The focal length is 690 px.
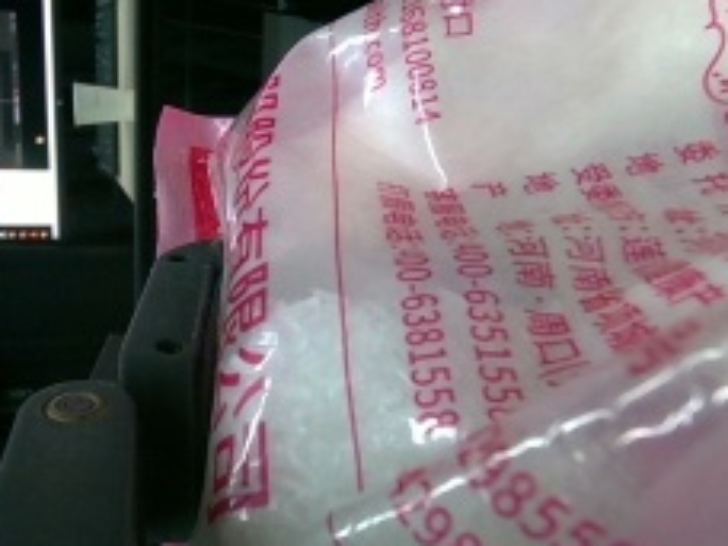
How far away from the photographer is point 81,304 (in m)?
1.784

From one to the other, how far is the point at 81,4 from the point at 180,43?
0.269 m

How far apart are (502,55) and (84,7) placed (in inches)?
64.08

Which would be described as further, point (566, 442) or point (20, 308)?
point (20, 308)

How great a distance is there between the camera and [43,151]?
1.528 m

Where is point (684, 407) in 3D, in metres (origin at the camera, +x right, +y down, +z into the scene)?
(0.031, 0.013, 0.071)

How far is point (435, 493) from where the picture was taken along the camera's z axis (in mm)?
71

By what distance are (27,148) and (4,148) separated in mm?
50

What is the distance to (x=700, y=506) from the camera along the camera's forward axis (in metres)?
0.068

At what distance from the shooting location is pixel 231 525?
0.241ft

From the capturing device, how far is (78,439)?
0.071 metres

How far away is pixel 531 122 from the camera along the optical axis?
0.392ft

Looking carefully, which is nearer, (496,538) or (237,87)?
(496,538)

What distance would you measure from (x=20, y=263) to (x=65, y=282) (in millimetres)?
124

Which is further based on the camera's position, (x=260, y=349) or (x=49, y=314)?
(x=49, y=314)

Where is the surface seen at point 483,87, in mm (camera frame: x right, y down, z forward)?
(20, -32, 126)

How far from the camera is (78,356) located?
5.955 feet

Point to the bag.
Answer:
[557, 314]
